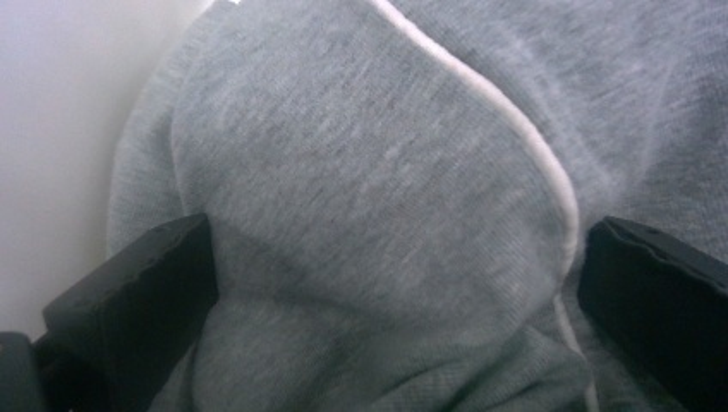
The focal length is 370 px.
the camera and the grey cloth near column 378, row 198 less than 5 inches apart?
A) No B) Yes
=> B
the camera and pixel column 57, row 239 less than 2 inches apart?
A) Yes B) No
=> B
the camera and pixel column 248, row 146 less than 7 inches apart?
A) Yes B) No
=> A
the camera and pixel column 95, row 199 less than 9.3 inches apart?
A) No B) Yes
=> B
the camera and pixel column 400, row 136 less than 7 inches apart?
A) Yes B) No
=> A
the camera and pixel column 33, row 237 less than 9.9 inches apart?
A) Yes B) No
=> A
